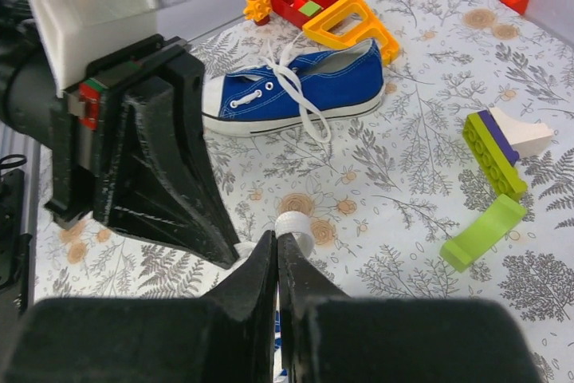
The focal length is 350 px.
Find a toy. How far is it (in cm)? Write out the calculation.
Location: (465, 246)
Opposite edges: (448, 262), (517, 202)
Size in the image = √((517 − 448)² + (262 − 202)²) = 91 px
Physical size ≈ 7.9 cm
Distance = focal length × physical size ÷ size in the image = 350 × 7.9 ÷ 91 = 30.4 cm
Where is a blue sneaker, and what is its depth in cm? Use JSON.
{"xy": [322, 87], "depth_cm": 40.6}
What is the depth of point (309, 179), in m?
0.397
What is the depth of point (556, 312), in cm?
27.6
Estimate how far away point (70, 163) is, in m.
0.157
